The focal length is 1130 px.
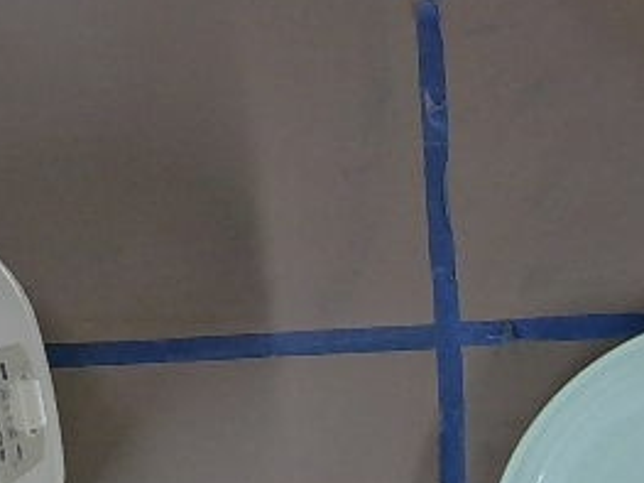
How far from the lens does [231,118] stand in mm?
469

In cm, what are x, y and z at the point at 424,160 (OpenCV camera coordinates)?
(4.1, -3.2, 46.8)

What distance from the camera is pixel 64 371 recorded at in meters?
0.467

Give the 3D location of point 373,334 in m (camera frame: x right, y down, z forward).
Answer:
(0.021, 0.038, 0.467)

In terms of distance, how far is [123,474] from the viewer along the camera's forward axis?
46.6 centimetres

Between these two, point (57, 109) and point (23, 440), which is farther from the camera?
point (57, 109)

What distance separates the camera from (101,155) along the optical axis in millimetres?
469

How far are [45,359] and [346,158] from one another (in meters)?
0.146

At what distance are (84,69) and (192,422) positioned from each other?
6.04 inches

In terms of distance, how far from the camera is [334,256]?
1.535 feet

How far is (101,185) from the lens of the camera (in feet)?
1.537

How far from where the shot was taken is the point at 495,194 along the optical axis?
46.8 centimetres

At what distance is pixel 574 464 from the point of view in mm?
452

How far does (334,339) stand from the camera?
46.7cm

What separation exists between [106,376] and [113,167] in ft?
0.286

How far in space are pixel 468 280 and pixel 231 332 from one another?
9.9cm

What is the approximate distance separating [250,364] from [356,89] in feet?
0.393

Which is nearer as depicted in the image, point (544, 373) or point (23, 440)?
point (23, 440)

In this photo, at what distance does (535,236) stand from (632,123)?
2.28 inches

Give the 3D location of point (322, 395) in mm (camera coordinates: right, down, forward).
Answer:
(0, 64, 467)

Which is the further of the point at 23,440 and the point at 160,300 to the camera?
the point at 160,300
